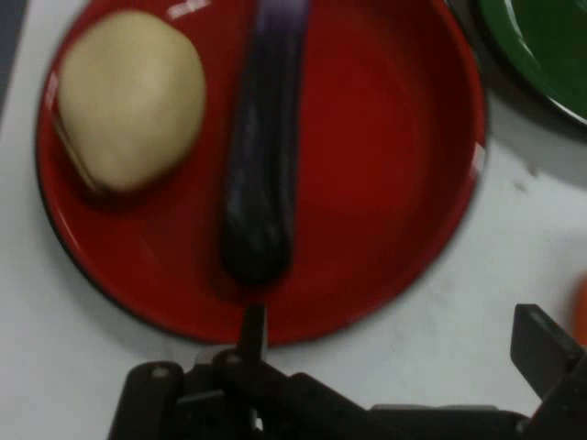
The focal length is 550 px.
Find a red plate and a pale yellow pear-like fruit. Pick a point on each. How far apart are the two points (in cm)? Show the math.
Red plate: pixel (394, 104), depth ≈ 32.9 cm
Pale yellow pear-like fruit: pixel (131, 92), depth ≈ 28.0 cm
Gap across the image ≈ 14.1 cm
Depth gap = 32.9 − 28.0 = 4.9 cm
Distance = √(gap across the image² + depth gap²) = √(14.1² + 4.9²) = 14.9 cm
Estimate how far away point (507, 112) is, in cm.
32.4
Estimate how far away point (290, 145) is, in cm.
29.8
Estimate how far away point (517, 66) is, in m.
0.308
